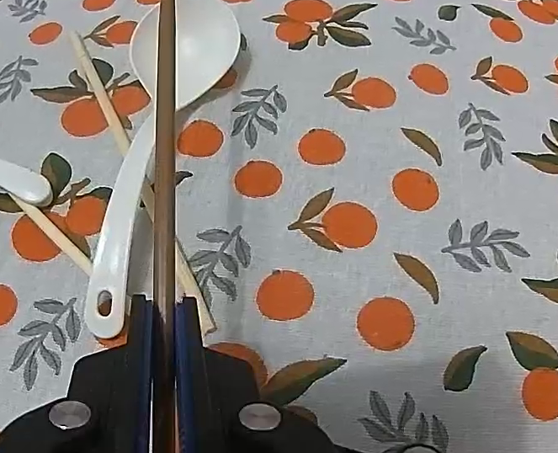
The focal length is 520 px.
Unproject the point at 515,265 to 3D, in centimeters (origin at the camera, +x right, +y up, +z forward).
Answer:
(10.0, -1.7, 20.1)

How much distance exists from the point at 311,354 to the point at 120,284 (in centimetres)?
7.3

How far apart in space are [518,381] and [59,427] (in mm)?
166

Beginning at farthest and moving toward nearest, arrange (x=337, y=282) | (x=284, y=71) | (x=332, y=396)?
(x=284, y=71) → (x=337, y=282) → (x=332, y=396)

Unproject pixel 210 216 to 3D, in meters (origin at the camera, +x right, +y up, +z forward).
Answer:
(-0.028, 0.004, 0.209)

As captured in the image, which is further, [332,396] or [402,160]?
[402,160]

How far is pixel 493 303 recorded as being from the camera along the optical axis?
0.192m

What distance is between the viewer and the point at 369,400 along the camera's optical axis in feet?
0.569

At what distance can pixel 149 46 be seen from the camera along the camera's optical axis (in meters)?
0.261

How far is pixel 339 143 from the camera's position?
0.230 m

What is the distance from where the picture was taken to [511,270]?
0.200 m

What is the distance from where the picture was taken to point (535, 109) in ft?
0.806

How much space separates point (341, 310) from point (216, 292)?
0.154ft

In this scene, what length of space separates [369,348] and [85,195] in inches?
5.24

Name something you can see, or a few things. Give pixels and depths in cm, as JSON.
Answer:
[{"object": "brown chopstick", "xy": [164, 209], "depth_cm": 13.4}]

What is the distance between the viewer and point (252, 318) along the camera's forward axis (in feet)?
0.616

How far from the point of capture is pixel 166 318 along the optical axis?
11.7cm

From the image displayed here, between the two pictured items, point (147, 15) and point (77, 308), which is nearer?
point (77, 308)
